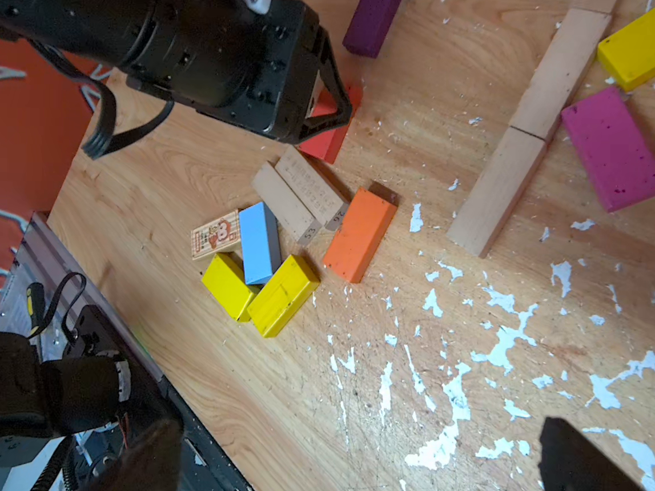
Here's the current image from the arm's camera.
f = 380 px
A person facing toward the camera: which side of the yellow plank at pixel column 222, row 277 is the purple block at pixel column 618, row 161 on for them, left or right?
left
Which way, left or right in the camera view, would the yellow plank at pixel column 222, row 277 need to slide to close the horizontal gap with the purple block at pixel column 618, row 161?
right
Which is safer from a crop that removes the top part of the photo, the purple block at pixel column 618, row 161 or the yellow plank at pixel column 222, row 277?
the yellow plank
